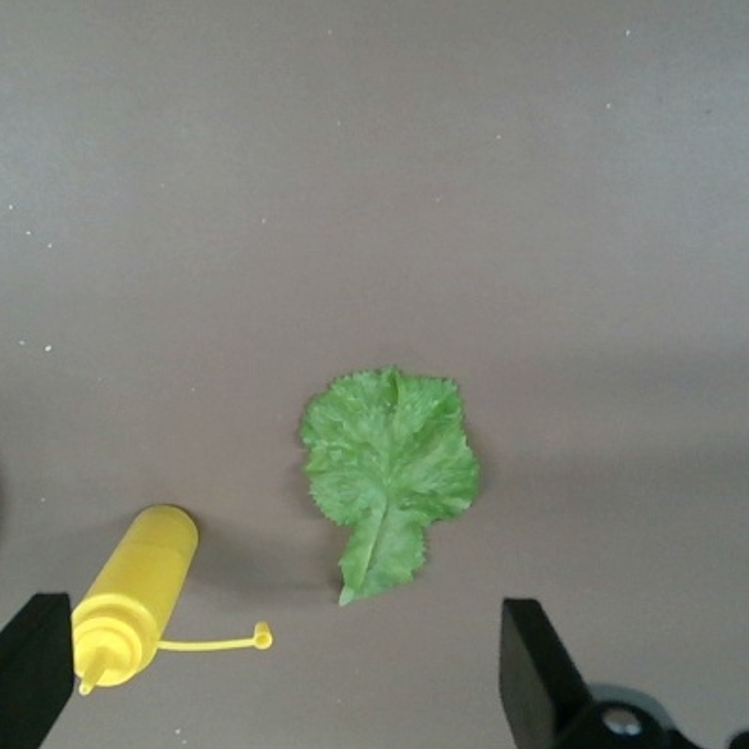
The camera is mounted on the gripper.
Query: If a line-scan sensor read this frame column by column starting from the right edge, which would it capture first, the leaf @ [395, 468] or the yellow squeeze bottle @ [121, 617]?
Result: the leaf
Query: Should a gripper that must stay clear of the leaf @ [395, 468] avoid moving left from the yellow squeeze bottle @ [121, 617], as seen by the camera?
Result: no
Query: If the photo is trimmed a little at a time from the top, which of the yellow squeeze bottle @ [121, 617] or the leaf @ [395, 468] gets cut off first?
Result: the leaf
